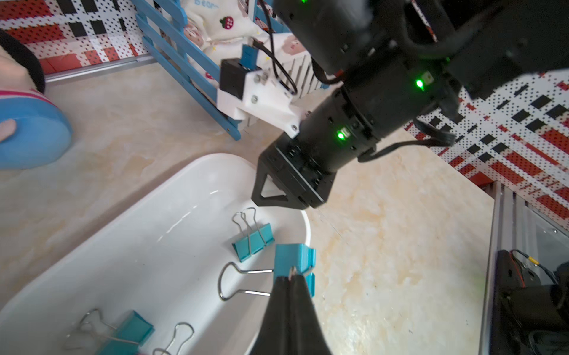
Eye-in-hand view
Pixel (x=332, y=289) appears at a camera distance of 26.3 centimetres.
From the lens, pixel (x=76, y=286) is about 17.9 centimetres away.
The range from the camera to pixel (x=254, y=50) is 17.7 centimetres.
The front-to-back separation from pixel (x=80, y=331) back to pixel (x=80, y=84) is 14.4 centimetres.
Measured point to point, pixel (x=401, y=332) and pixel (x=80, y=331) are 35.0 centimetres apart.
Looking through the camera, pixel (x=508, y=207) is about 45.1 centimetres away.
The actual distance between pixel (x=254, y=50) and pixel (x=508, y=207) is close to 62.1 centimetres.
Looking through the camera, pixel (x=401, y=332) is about 25.7 centimetres away.
